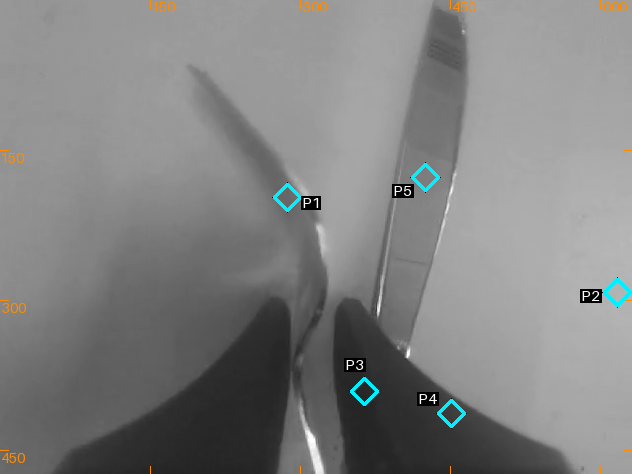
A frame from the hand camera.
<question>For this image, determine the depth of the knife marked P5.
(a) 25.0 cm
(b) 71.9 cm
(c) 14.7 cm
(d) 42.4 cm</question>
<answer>(c) 14.7 cm</answer>
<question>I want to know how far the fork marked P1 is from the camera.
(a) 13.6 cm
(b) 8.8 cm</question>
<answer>(a) 13.6 cm</answer>
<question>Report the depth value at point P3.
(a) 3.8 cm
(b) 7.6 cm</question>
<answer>(b) 7.6 cm</answer>
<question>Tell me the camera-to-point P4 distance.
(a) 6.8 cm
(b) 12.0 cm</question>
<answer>(a) 6.8 cm</answer>
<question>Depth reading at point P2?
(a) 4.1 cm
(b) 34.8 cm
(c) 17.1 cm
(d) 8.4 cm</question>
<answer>(c) 17.1 cm</answer>
